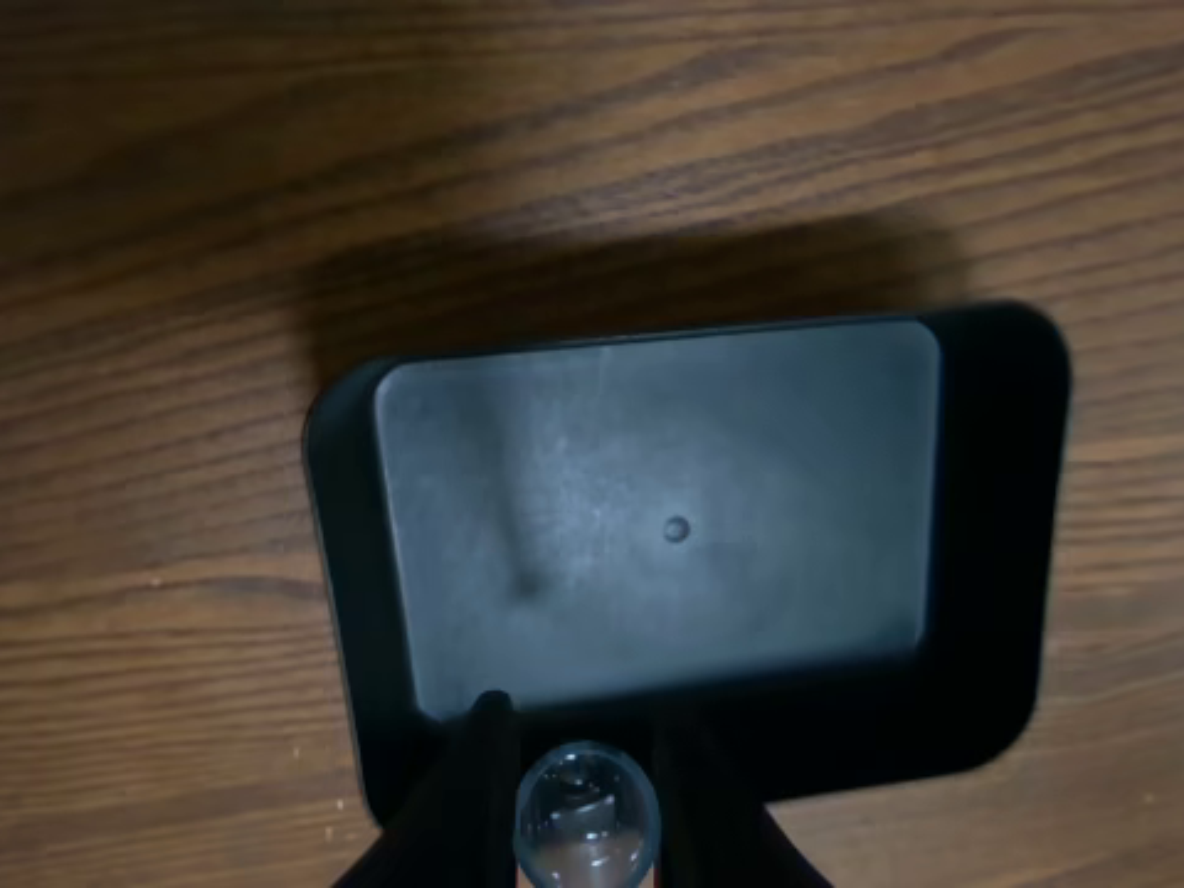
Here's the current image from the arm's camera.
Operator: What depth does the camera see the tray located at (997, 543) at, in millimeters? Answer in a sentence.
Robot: Measured from the camera, the tray located at (997, 543) is 223 mm away.
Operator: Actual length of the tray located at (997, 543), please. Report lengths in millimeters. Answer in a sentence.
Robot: Measured end to end, the tray located at (997, 543) is approximately 183 mm.
